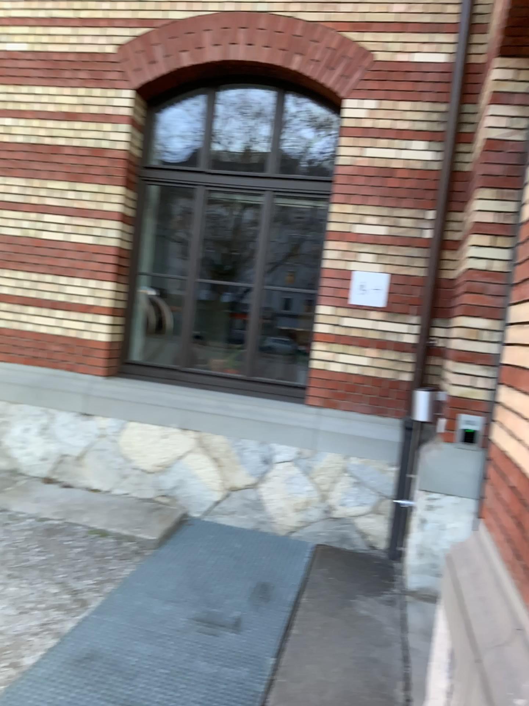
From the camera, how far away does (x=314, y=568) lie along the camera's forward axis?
12.8 ft

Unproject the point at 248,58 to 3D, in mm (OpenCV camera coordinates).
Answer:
(-121, -2241, 4594)

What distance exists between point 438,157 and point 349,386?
1.80 meters

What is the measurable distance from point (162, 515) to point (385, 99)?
350cm

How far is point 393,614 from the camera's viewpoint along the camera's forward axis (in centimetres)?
334

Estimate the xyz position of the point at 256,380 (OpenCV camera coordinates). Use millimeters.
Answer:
(-61, 294, 4910)

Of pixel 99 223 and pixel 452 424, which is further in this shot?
pixel 99 223

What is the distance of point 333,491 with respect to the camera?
4.42 meters

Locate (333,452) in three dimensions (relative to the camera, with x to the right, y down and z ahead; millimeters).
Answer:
(524, 802, 4414)

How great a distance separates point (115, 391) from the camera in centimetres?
477

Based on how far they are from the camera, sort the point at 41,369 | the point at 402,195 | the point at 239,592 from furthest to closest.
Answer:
the point at 41,369 → the point at 402,195 → the point at 239,592

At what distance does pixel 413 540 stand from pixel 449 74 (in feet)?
10.6

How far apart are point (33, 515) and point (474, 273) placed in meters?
3.37

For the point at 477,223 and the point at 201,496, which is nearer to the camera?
the point at 477,223

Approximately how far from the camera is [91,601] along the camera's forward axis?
3.18m

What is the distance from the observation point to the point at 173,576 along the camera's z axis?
359 cm

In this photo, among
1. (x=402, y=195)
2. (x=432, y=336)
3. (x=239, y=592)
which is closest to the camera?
(x=239, y=592)

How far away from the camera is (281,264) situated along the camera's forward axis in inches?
192

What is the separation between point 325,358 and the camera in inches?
178

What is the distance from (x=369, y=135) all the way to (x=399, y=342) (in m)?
1.56

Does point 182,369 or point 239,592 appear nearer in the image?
point 239,592

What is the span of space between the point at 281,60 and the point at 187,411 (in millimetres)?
2807

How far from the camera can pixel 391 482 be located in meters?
4.34
